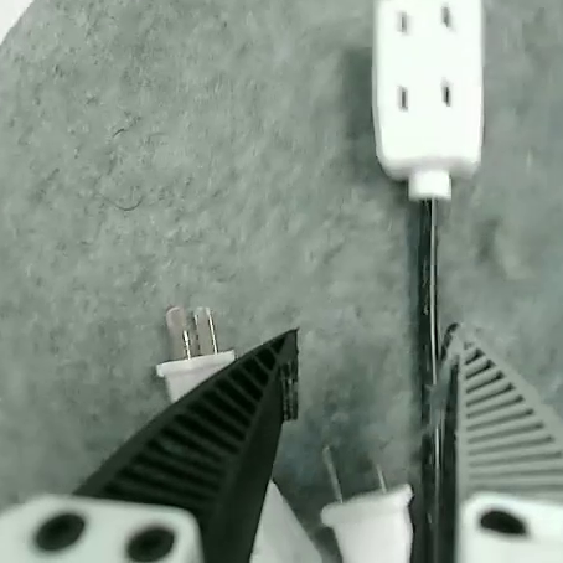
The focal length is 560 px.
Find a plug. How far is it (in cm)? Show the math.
Position in the image: (428, 30)
Edge pixels: (372, 91), (481, 91)
Size in pixels = 481 − 372 = 109 px
Physical size ≈ 3.0 cm
Depth = focal length × physical size ÷ size in pixels = 560 × 3.0 ÷ 109 = 15.4 cm
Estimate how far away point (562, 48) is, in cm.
15.9
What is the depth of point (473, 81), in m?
0.154
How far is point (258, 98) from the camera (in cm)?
18.7
